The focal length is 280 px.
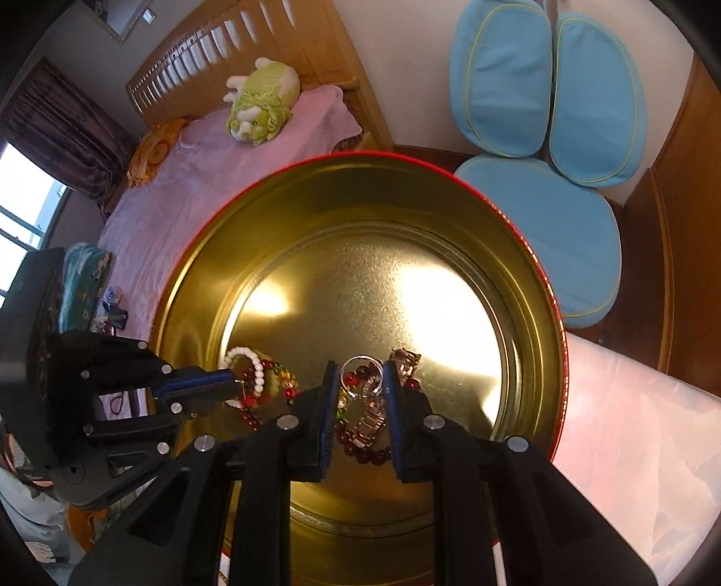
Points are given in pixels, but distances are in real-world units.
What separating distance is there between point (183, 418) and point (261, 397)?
81 mm

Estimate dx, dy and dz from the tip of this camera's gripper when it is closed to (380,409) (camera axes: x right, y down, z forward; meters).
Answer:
(0.009, 0.034, 0.038)

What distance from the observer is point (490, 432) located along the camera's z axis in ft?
0.49

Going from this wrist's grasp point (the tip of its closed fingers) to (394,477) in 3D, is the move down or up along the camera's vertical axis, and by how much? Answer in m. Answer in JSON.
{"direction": "down", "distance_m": 0.084}

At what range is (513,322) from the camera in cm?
15.8

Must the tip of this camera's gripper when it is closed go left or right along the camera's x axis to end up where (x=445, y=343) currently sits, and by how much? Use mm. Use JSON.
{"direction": "right", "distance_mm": 53}

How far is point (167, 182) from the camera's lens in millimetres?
932

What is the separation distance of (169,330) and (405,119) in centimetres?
110.3

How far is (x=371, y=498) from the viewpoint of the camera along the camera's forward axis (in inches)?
6.22

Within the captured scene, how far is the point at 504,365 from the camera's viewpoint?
6.29 inches

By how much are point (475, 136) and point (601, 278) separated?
15.71 inches

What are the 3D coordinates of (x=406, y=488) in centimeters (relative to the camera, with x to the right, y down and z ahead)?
(2.8, 12.8, 15.4)

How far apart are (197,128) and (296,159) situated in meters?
0.88

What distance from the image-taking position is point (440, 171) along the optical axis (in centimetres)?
12.5

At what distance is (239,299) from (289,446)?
199mm

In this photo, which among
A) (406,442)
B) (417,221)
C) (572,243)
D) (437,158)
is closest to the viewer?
(406,442)

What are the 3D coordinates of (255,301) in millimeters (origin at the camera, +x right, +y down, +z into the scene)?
(-101, 2, 240)

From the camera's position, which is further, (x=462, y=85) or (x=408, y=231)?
(x=462, y=85)

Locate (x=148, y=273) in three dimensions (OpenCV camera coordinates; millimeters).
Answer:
(-777, -92, 758)

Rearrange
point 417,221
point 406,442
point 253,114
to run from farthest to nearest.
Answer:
point 253,114, point 417,221, point 406,442

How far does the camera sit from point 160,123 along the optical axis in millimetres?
1172

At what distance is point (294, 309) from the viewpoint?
22.4cm

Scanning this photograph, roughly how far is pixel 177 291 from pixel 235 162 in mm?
744

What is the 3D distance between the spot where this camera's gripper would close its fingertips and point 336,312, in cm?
8.9

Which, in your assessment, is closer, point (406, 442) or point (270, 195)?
point (406, 442)

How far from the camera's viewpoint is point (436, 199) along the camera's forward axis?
6.06 inches

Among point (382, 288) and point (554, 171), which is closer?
point (382, 288)
